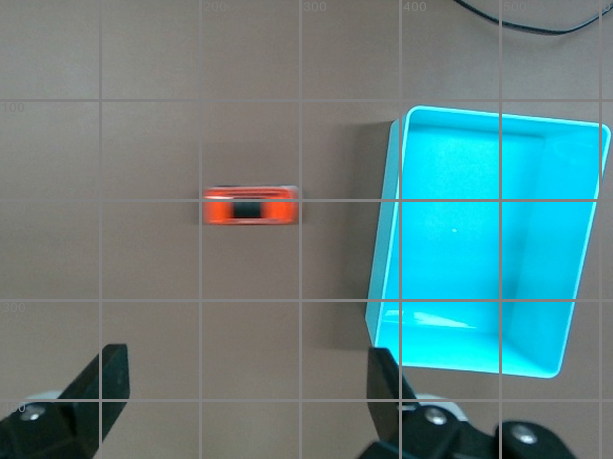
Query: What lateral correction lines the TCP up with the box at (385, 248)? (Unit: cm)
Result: 15.0 to the right
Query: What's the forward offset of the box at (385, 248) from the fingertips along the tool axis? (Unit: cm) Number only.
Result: 34.8
